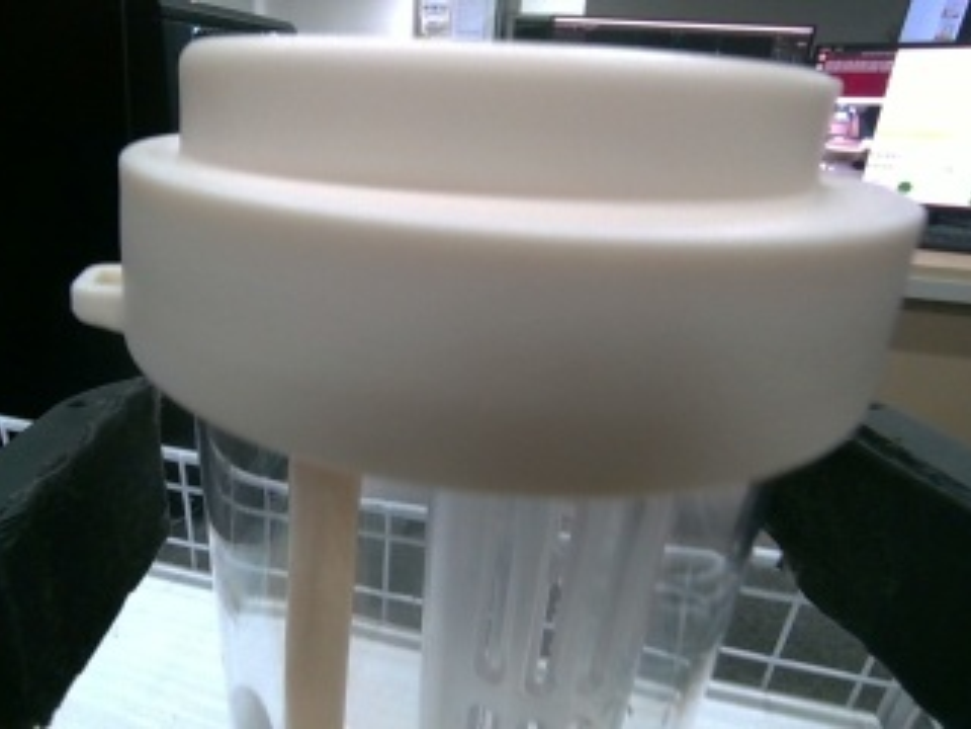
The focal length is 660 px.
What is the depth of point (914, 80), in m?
1.488
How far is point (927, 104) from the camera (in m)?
1.489
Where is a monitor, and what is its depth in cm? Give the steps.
Pixel: (963, 138)
Opposite edges: (957, 50), (957, 205)
Size in the image = 205 - 50 = 155 px
True size ≈ 33.6 cm
Depth = focal length · true size / size in the image = 660 · 33.6 / 155 = 143.1 cm
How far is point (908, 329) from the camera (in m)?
1.345
